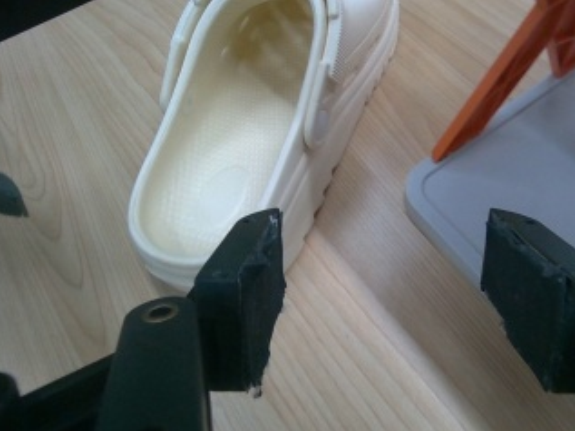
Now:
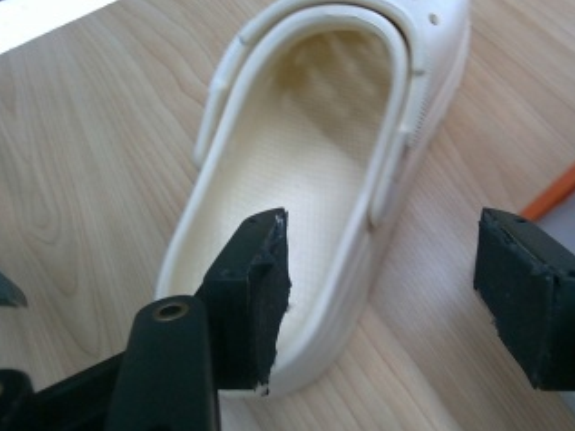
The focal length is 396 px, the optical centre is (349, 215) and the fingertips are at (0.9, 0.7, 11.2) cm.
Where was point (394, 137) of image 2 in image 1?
[317, 69]
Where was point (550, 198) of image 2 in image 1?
[458, 127]
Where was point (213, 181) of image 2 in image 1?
[175, 123]
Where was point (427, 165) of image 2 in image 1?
[365, 118]
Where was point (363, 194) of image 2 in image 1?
[296, 119]
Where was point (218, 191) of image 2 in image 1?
[181, 132]
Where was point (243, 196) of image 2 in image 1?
[205, 142]
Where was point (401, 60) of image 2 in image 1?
[319, 6]
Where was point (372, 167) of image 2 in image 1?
[302, 98]
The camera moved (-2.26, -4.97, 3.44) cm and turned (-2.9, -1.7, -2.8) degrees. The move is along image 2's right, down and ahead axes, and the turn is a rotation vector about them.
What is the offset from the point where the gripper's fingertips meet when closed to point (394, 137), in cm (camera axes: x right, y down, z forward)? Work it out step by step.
Same point in image 1: (317, 69)
Lens distortion: small
With the camera's turn undone = (317, 69) rotated by (2.9, 1.7, 2.8) degrees = (336, 45)
Disparity in y = 45 - 137 = -92 px
Pixels from centre = 45 - 215 = -170 px
Depth = (focal length * move down - pixels from centre * move ahead) / disparity = (396 * (-4.97) - (-170) * 3.44) / (-92) = (-1968.12 - (-584.8)) / (-92) = -1383.32 / (-92) = 15.0 cm
Right of the camera = (x - centre x) * depth / focal length = (394 - 349) * 15.0 / 396 = 1.7 cm
Down from the camera = (y - centre y) * depth / focal length = (137 - 215) * 15.0 / 396 = -3.0 cm
Offset = (right, down, depth) - fingertips = (1.7, -3.0, 15.0) - (0.9, 0.7, 11.2) = (0.8, -3.7, 3.8) cm
Between the fingers? no
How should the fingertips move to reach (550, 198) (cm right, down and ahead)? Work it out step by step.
Same point in image 1: (458, 127)
Lens distortion: small
With the camera's turn undone = (458, 127) rotated by (2.9, 1.7, 2.8) degrees = (477, 111)
Disparity in y = 111 - 198 = -87 px
Pixels from centre = 111 - 215 = -104 px
Depth = (focal length * move down - pixels from centre * move ahead) / disparity = (396 * (-4.97) - (-104) * 3.44) / (-87) = (-1968.12 - (-357.76)) / (-87) = -1610.36 / (-87) = 18.5 cm
Right of the camera = (x - centre x) * depth / focal length = (550 - 349) * 18.5 / 396 = 9.4 cm
Down from the camera = (y - centre y) * depth / focal length = (198 - 215) * 18.5 / 396 = -0.8 cm
Offset = (right, down, depth) - fingertips = (9.4, -0.8, 18.5) - (0.9, 0.7, 11.2) = (8.5, -1.5, 7.3) cm
Between the fingers? no
